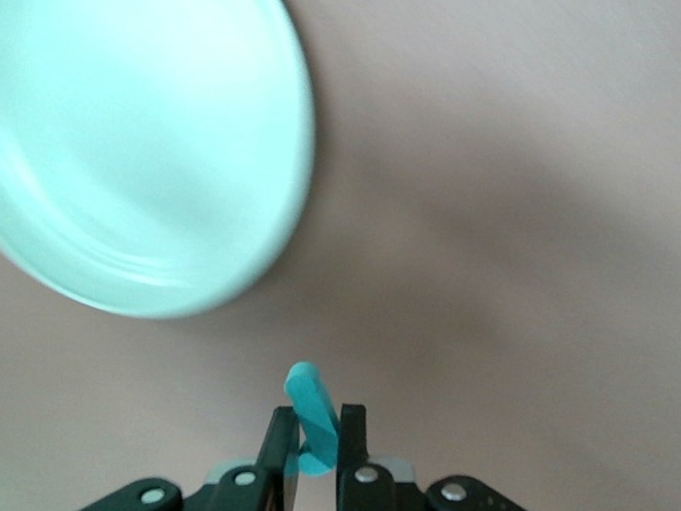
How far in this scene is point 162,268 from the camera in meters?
0.262

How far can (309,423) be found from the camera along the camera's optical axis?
152mm

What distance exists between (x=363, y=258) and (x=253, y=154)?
0.229ft

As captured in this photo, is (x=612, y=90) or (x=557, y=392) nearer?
(x=612, y=90)

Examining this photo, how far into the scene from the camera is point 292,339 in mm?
272

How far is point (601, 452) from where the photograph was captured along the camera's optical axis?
249 millimetres

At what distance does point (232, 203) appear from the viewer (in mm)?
243

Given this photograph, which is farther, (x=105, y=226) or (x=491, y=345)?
(x=105, y=226)

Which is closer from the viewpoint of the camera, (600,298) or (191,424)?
(600,298)

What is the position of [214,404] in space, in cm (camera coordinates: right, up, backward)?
(-7.2, -8.6, -30.2)

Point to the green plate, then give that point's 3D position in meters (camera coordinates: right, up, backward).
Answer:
(106,114), at (-0.113, 0.068, -0.248)

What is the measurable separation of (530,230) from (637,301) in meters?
0.055

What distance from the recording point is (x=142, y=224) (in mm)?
263

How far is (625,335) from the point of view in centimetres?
22.7

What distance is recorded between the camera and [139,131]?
247 mm

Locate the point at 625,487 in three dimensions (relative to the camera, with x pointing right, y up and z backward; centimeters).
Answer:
(13.9, -11.3, -25.2)

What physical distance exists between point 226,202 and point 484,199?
0.386 feet

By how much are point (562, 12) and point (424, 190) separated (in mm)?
87
